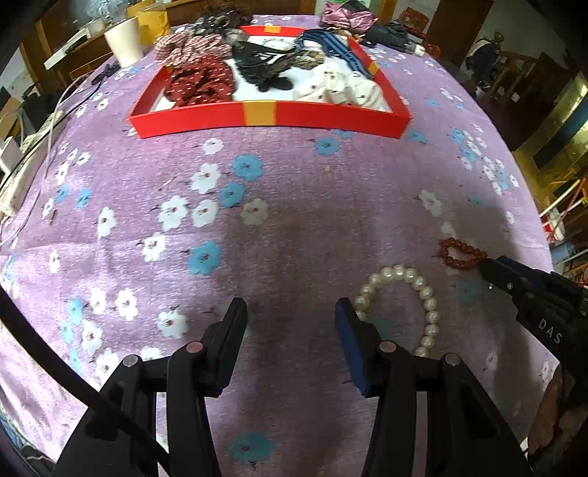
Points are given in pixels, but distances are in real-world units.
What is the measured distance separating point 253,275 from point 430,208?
0.494 ft

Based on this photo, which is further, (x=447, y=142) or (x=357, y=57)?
(x=357, y=57)

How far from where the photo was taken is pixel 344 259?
14.1 cm

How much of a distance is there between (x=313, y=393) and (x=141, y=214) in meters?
0.168

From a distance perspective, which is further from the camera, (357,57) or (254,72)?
(357,57)

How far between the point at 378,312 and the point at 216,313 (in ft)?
0.324

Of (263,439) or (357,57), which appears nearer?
(263,439)

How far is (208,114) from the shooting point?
0.155m

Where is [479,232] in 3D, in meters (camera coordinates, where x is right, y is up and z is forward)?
(0.179, 0.012, 0.161)

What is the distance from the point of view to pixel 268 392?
109mm

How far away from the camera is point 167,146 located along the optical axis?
0.164 m

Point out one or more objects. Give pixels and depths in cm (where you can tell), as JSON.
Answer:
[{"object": "white cup", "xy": [125, 40]}, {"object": "red bracelet", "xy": [461, 253]}, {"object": "red tray", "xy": [268, 117], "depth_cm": 16.7}, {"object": "pearl bracelet", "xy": [401, 305]}]

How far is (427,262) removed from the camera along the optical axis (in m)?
0.145

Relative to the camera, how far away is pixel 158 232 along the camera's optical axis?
0.137 m

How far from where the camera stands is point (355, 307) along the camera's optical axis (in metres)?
0.130

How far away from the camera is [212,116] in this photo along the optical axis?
6.23 inches

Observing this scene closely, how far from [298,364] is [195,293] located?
73mm

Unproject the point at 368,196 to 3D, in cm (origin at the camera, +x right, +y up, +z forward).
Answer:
(5.7, 3.6, 16.0)
